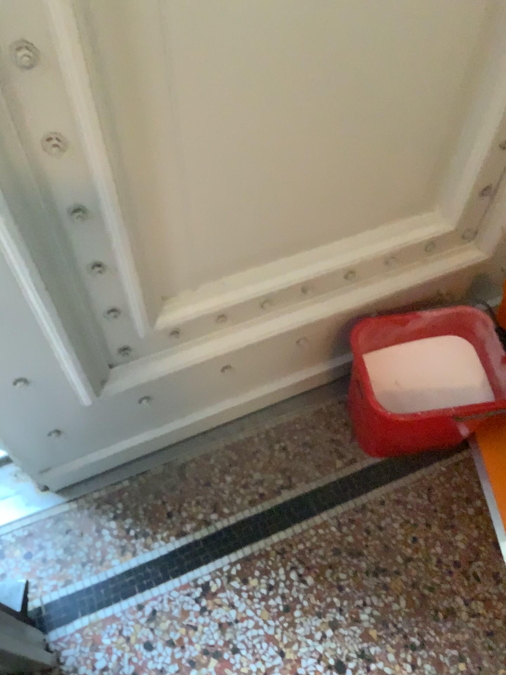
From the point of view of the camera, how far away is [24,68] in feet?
1.84

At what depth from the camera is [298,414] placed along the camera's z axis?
133 cm

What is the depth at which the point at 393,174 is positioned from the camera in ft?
3.02

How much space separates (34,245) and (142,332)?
0.28 meters

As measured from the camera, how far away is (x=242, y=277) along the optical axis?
0.97m

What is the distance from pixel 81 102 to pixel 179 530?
88 cm

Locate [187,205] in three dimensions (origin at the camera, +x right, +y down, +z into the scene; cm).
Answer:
(-9, -18, 80)

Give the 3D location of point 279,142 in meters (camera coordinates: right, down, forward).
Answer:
(0.04, -0.26, 0.77)

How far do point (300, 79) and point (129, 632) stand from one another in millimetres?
1006

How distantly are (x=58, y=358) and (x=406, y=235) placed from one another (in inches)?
25.7

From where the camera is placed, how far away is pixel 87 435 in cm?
113

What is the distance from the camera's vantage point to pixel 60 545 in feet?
3.79

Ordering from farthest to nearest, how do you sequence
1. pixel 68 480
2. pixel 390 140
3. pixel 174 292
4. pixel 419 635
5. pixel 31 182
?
pixel 68 480 → pixel 419 635 → pixel 174 292 → pixel 390 140 → pixel 31 182

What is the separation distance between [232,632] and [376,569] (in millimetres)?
310

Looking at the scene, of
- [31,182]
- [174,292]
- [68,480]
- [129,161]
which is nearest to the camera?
[31,182]

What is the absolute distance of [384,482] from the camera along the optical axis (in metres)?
1.24

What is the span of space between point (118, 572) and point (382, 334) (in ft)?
2.38

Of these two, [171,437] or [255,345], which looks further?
[171,437]

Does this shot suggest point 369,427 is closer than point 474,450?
Yes

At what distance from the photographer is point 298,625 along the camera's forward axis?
108 centimetres

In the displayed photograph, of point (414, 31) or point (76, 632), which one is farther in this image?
point (76, 632)

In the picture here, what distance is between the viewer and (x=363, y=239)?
1024 mm

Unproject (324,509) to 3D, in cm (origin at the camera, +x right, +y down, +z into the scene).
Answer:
(15, 38, 121)
